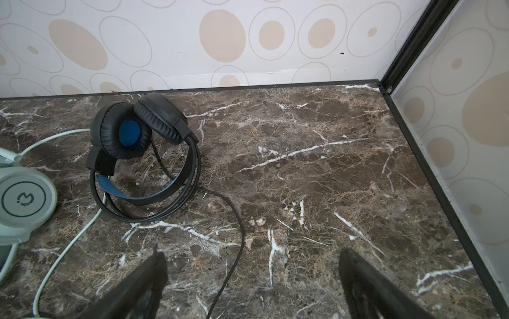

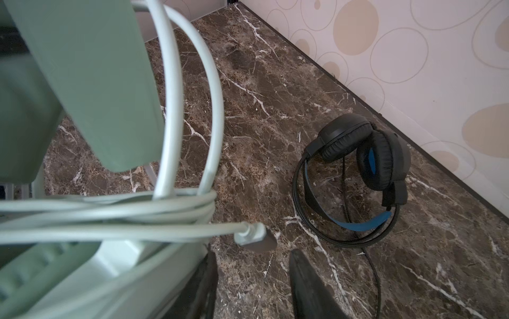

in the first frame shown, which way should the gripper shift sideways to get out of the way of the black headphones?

Right.

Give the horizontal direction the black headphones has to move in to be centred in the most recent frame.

Left.

